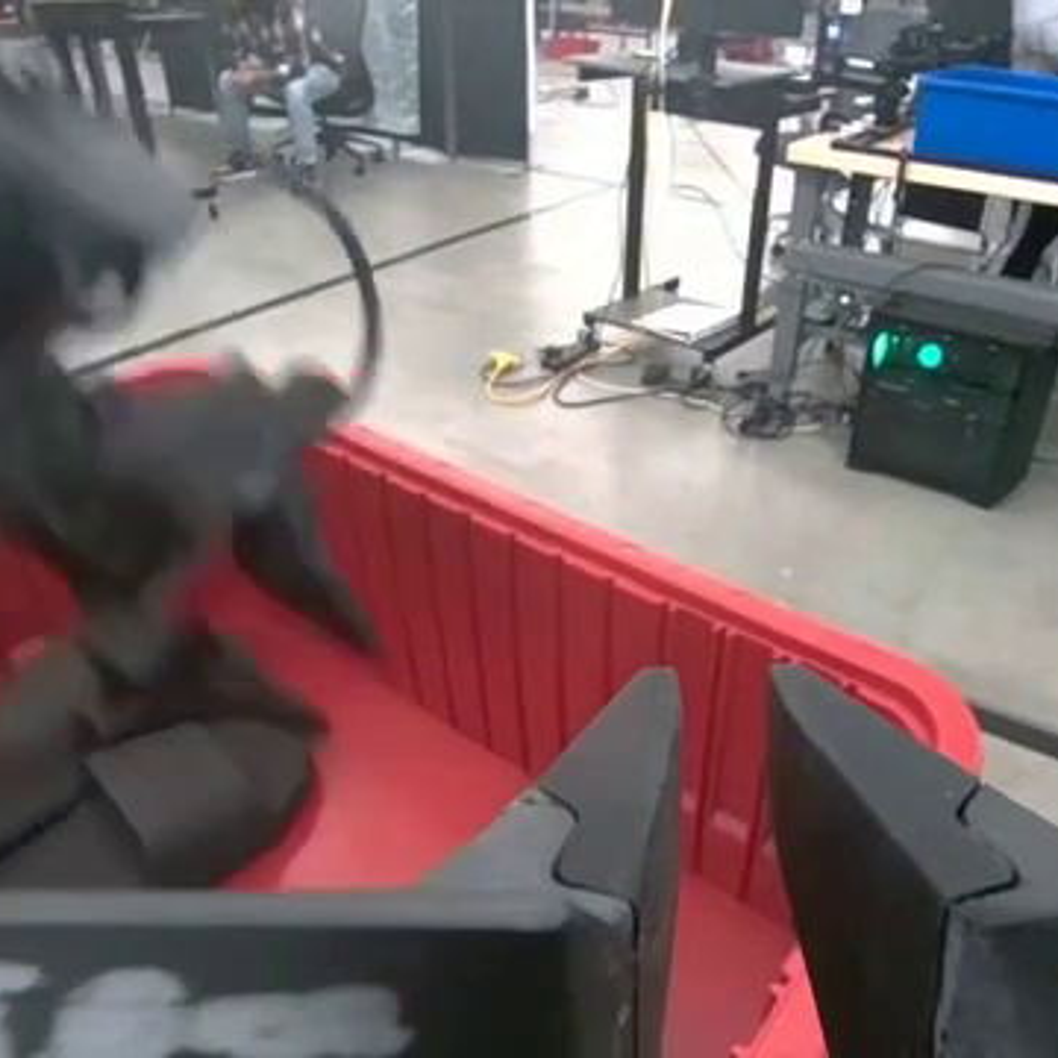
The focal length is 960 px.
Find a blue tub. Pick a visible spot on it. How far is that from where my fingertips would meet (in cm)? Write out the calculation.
Where the fingertips would meet: pixel (729, 696), depth ≈ 10.9 cm
Blue tub: pixel (1030, 119), depth ≈ 263.8 cm
Ahead = object depth - fingertip depth = 263.8 - 10.9 = 252.9 cm
Right of the fingertips ≈ 108.3 cm
Down from the fingertips ≈ -117.1 cm
Straight-line distance = sqrt(ahead^2 + right^2 + down^2) = sqrt(252.9^2 + 108.3^2 + (-117.1)^2) = 299.0 cm
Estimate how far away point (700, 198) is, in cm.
439.2
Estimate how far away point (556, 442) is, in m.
3.066
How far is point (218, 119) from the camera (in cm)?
519.5
